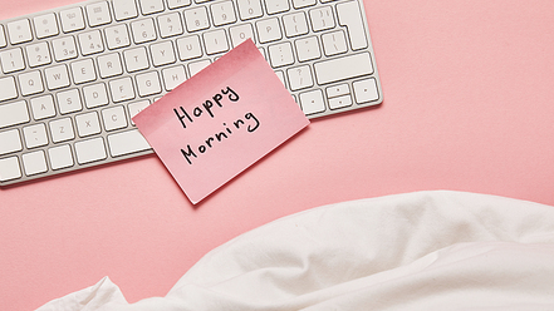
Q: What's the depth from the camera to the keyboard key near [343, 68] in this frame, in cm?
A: 41.6 centimetres from the camera.
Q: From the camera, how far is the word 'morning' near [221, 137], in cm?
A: I'd estimate 42.1 centimetres.
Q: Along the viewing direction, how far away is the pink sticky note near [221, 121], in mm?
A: 421 millimetres from the camera.
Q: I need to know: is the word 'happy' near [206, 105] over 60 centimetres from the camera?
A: No.
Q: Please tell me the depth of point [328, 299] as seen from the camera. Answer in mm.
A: Somewhere near 367 millimetres.
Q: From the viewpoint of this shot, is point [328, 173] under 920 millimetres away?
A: Yes.
